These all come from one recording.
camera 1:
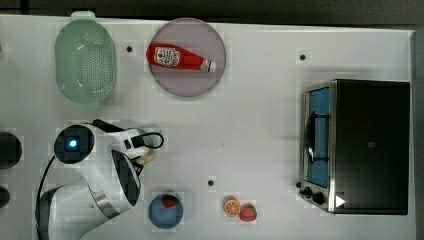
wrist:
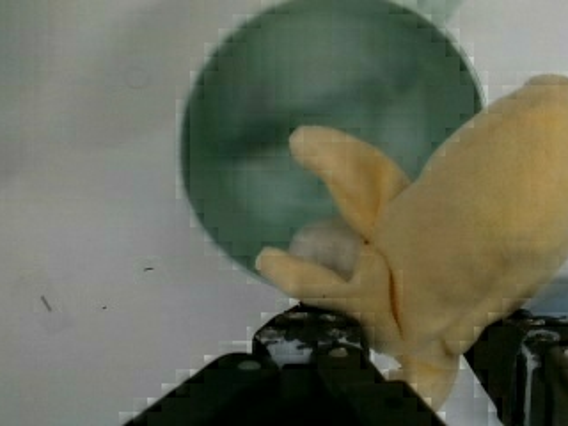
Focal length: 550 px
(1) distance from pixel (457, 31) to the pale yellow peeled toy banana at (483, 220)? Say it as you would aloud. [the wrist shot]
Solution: twenty-one centimetres
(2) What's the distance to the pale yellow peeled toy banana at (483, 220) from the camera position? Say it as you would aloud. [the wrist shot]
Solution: fourteen centimetres
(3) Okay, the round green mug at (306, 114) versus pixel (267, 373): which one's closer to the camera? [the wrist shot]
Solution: pixel (267, 373)
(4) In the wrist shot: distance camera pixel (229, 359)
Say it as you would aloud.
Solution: eleven centimetres
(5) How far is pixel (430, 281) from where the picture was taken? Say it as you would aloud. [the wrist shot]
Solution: fourteen centimetres
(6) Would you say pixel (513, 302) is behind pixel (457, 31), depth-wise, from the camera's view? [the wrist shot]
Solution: no
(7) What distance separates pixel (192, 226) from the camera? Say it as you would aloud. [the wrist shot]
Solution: twenty-nine centimetres
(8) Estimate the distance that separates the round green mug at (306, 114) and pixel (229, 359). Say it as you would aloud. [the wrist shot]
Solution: nineteen centimetres
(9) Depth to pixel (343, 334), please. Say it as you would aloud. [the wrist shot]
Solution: twelve centimetres
